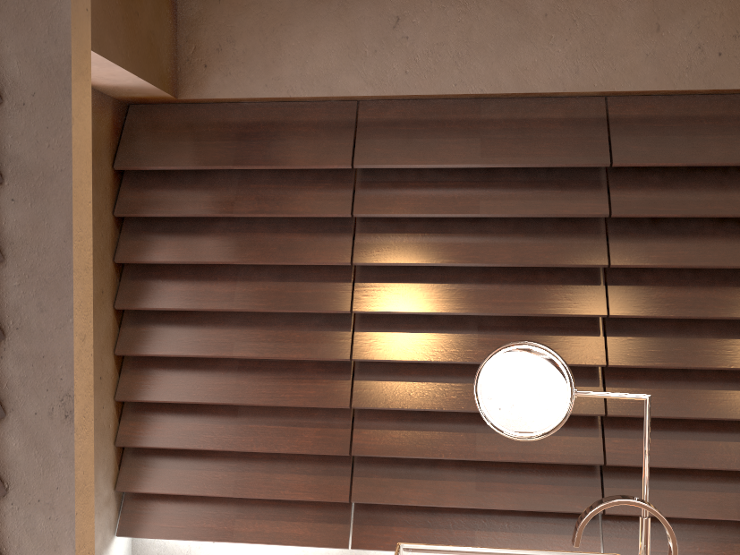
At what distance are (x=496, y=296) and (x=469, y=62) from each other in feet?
3.02

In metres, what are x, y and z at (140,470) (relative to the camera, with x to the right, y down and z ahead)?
(-0.96, 0.80, 3.28)

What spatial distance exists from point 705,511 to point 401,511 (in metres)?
1.16

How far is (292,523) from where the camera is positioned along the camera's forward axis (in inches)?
126

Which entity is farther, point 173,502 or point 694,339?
point 173,502

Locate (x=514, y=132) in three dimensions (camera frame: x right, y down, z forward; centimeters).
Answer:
(56, -56, 310)

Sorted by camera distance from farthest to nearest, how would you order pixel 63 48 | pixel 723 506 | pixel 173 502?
pixel 173 502 > pixel 723 506 > pixel 63 48

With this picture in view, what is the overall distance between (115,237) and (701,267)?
2305mm

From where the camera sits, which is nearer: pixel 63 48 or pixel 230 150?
pixel 63 48

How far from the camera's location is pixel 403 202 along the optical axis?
311cm

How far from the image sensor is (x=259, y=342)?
3.20 m

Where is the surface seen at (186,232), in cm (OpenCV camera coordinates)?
(-75, -19, 326)

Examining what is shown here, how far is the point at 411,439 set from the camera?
3.13 meters

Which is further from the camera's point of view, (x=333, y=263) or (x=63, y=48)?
(x=333, y=263)

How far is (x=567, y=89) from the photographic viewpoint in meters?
3.08

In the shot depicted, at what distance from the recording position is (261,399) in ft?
10.4

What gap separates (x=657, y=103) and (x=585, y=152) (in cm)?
37

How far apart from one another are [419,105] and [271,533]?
1.83 metres

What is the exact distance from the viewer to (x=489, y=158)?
3052 mm

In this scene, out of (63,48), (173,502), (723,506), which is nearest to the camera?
(63,48)

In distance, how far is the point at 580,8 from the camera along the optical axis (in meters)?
3.07

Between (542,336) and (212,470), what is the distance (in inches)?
57.0

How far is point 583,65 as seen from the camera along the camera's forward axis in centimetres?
307
